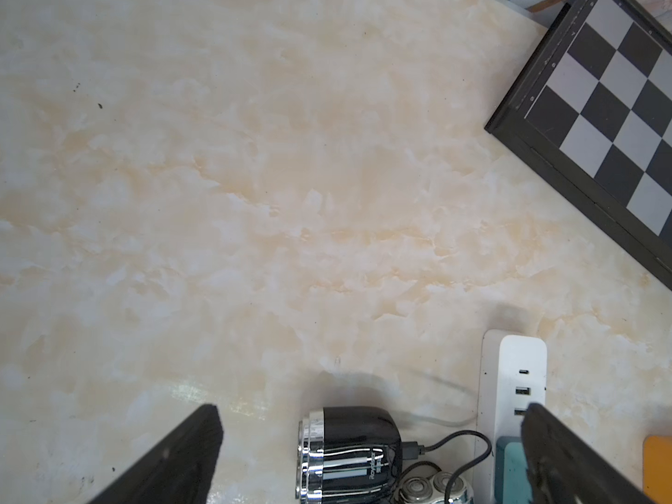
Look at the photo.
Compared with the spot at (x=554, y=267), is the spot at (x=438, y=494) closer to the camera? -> Yes
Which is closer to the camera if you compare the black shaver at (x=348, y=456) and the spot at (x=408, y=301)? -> The black shaver at (x=348, y=456)
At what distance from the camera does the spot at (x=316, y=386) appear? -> Approximately 0.234 m
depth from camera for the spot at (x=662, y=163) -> Approximately 0.226 m
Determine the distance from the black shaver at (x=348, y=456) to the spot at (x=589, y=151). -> Approximately 0.274 m
